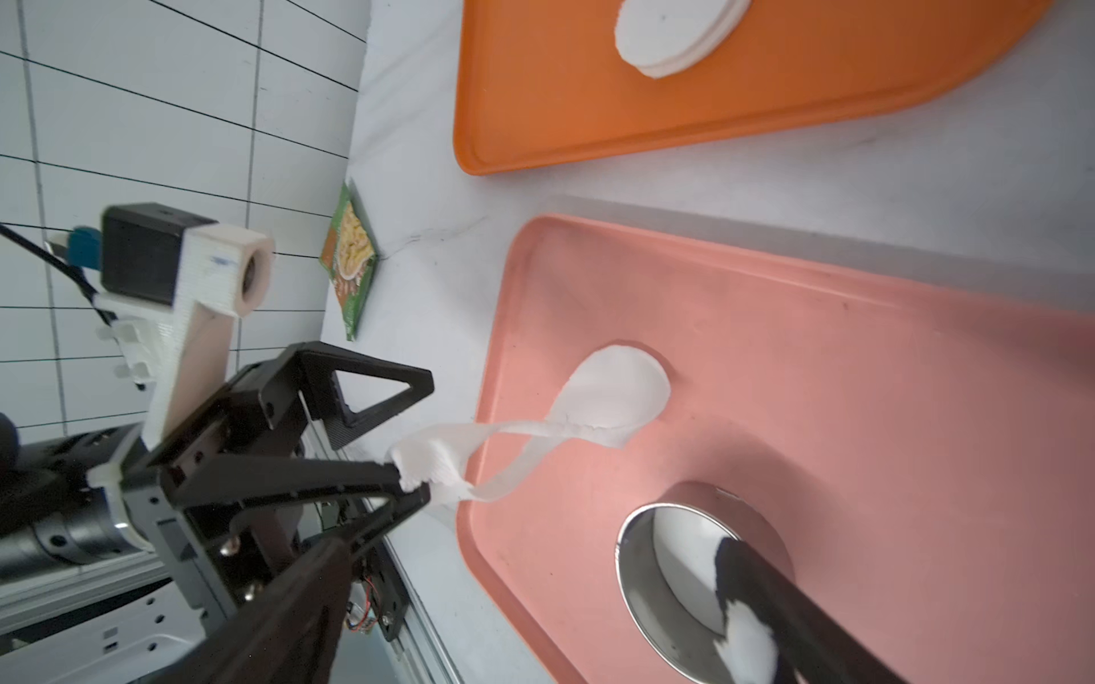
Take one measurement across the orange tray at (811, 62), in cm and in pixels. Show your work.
Actual size ≈ 30.7 cm
Opposite edges: (457, 87), (954, 87)
Size in the image = 954 - 457 = 497 px
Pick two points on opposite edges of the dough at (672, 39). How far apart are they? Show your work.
Actual size ≈ 5.7 cm
Opposite edges: (615, 39), (724, 39)
Size in the image = 724 - 615 = 109 px
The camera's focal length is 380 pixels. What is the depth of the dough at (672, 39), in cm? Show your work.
Depth = focal length * actual size / size in the image = 380 * 5.7 / 109 = 19.9 cm
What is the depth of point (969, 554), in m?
0.133
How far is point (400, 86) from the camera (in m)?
0.429
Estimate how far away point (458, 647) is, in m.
0.355
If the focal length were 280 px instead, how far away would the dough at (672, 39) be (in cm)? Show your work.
Depth = focal length * actual size / size in the image = 280 * 5.7 / 109 = 14.6 cm
